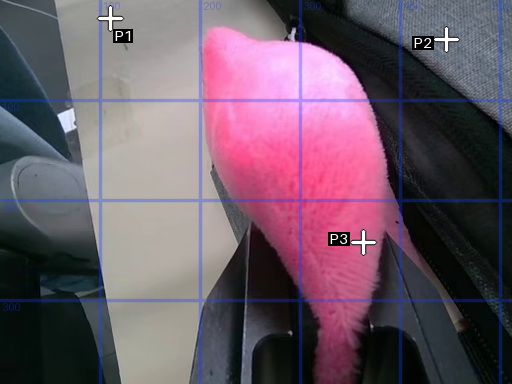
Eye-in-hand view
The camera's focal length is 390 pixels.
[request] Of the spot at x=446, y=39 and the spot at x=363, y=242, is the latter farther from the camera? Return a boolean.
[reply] false
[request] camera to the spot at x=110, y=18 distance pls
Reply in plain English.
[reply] I'd estimate 19.5 centimeters.
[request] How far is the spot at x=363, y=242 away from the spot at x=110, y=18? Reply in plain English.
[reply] Close to 19.0 centimeters.
